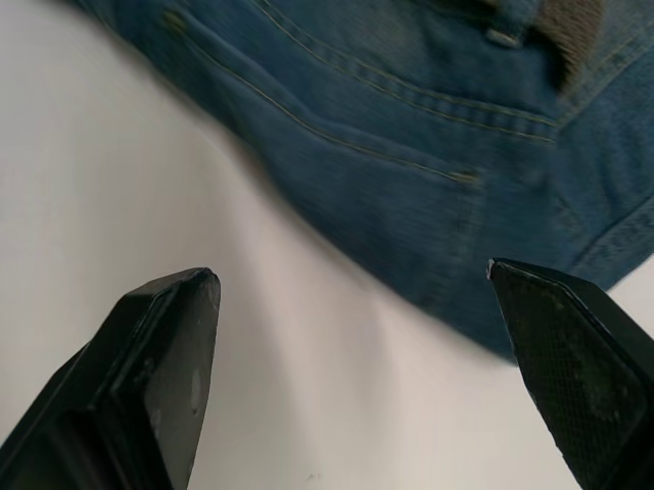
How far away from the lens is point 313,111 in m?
0.171

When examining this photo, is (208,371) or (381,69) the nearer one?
(208,371)

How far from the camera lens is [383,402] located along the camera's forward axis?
190mm

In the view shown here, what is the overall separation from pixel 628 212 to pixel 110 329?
22.0 centimetres

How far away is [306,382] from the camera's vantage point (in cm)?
18.9

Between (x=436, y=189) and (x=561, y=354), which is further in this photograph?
(x=436, y=189)

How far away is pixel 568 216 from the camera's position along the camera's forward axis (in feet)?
0.592

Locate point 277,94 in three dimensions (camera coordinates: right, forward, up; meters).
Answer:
(-0.021, 0.168, 0.061)

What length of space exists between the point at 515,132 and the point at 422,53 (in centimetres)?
5.3

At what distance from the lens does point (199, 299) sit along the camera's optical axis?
0.269ft

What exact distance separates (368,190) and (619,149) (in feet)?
0.404

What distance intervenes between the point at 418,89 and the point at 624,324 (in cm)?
13.5

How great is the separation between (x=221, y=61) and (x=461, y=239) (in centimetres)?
12.3

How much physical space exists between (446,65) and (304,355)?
14.6cm

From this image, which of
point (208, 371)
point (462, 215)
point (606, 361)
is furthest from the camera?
point (462, 215)

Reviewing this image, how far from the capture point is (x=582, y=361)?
0.218ft

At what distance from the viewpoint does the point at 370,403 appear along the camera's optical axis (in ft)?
0.623

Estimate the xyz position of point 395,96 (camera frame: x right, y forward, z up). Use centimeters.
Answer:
(3.0, 17.2, 6.2)

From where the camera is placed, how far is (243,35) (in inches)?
6.55

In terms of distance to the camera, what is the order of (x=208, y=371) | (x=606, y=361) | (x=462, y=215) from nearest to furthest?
(x=606, y=361) → (x=208, y=371) → (x=462, y=215)

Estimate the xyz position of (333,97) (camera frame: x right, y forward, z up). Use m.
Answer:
(0.003, 0.170, 0.061)

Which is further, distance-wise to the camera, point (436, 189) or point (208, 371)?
point (436, 189)

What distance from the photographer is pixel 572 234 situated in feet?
0.596
